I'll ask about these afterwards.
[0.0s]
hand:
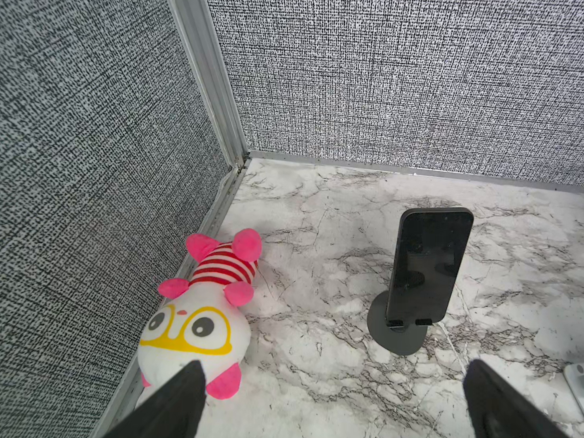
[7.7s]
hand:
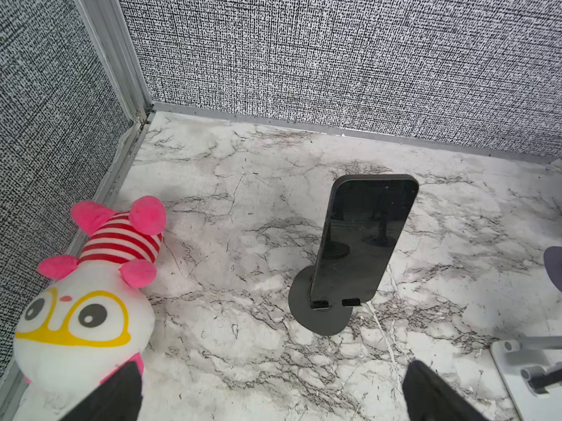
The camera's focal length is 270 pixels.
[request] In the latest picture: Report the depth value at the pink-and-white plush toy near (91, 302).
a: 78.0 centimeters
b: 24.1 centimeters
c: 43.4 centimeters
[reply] b
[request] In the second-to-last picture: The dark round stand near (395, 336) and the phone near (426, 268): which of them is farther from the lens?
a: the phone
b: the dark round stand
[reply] b
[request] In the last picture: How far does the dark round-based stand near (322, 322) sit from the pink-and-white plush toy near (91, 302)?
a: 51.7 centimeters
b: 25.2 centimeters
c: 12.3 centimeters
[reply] b
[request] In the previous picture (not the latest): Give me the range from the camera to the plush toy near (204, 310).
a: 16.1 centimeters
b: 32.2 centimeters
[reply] b
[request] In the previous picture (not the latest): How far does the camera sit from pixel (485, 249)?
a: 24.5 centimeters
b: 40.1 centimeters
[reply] b
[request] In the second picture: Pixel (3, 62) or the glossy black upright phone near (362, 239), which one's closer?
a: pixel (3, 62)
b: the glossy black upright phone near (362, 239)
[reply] b
